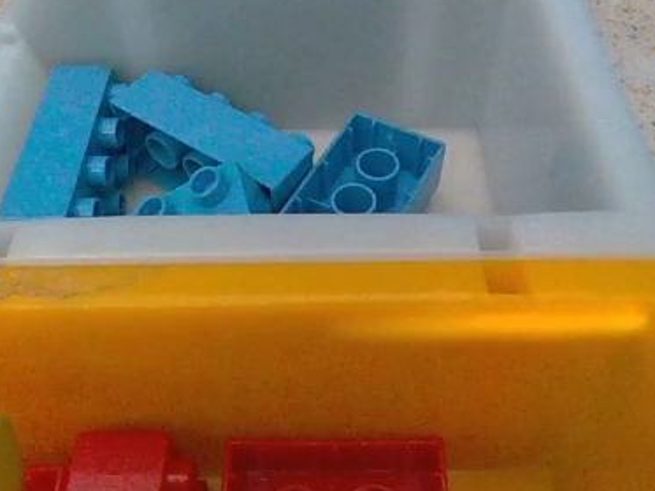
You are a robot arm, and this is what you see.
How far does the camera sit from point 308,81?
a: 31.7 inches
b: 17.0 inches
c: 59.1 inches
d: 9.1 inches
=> d
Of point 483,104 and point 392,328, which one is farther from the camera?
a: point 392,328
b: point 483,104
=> b
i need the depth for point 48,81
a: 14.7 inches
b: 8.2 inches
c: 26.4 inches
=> b
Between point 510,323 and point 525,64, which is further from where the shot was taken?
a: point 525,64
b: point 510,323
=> a
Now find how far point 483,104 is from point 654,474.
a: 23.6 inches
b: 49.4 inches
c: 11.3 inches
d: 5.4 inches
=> d
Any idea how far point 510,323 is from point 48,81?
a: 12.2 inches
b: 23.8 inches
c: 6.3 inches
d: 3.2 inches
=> c
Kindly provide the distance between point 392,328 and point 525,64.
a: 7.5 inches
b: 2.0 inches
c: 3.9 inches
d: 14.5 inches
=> c
